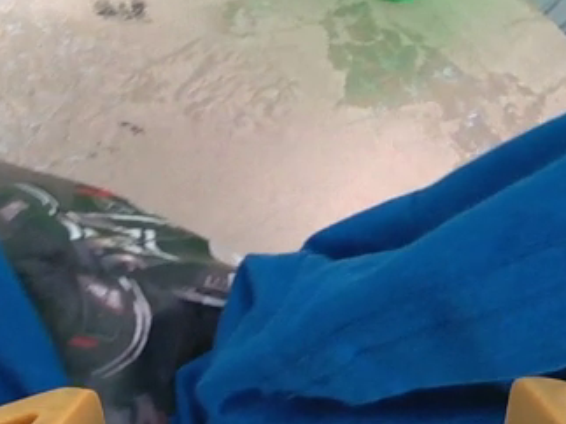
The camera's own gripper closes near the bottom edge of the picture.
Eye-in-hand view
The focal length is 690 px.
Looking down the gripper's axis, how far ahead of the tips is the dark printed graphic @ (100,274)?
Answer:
0.102 m along the approach axis.
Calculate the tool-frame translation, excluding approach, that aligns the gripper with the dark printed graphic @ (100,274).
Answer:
Move 0.060 m left and 0.049 m down.
